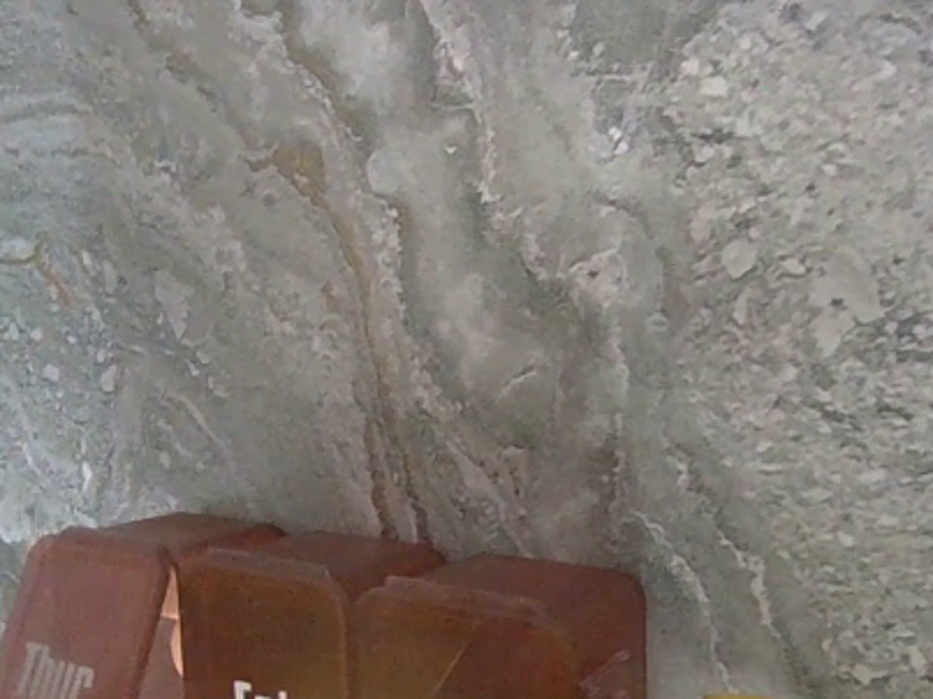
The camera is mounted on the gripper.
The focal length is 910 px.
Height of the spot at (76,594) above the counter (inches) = 1.0
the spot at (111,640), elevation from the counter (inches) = 1.0
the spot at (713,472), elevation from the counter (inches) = 0.0
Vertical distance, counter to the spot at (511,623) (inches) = 0.9
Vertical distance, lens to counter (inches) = 3.9
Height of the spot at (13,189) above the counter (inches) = 0.0
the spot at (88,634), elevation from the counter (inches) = 1.0
